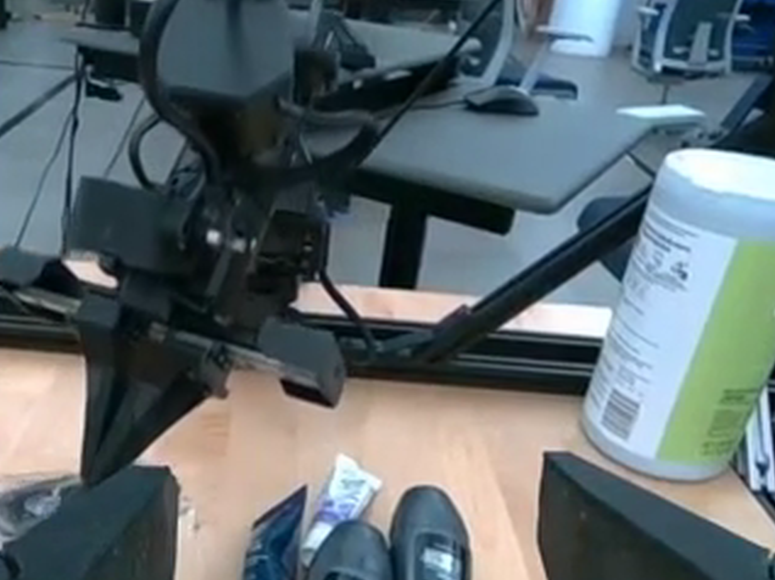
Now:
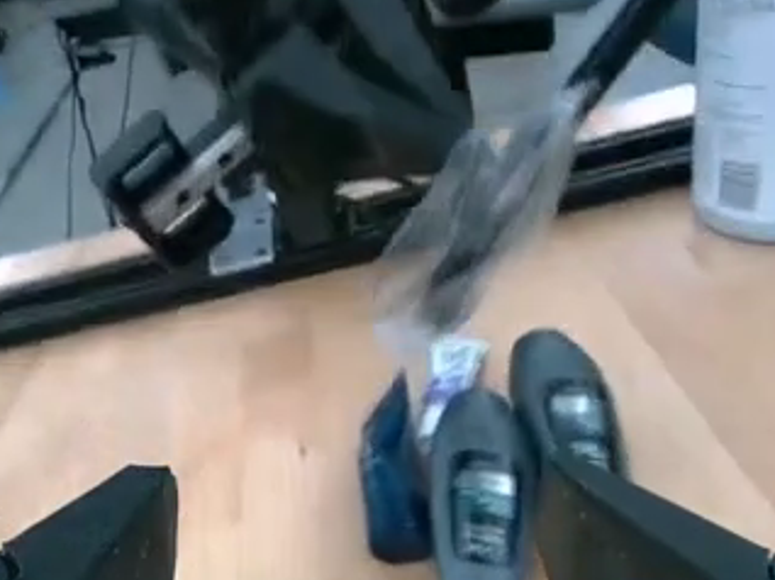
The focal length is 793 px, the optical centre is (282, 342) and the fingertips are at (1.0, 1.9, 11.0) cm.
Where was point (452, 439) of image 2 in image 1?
[331, 559]
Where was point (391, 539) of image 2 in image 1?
out of view
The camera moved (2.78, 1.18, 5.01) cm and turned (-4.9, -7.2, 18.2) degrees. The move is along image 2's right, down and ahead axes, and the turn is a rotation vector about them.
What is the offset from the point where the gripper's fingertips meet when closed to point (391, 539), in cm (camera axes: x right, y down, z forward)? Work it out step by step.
Same point in image 1: out of view, so can't triangulate
Estimated depth ~ 35.1 cm
Right of the camera = (x - centre x) * depth / focal length = (391 - 282) * 35.1 / 793 = 4.8 cm
Down from the camera = (y - centre y) * depth / focal length = (539 - 342) * 35.1 / 793 = 8.7 cm
Offset = (right, down, depth) - fingertips = (4.8, 8.7, 35.1) - (1.0, 1.9, 11.0) = (3.8, 6.8, 24.1) cm
Between the fingers? no
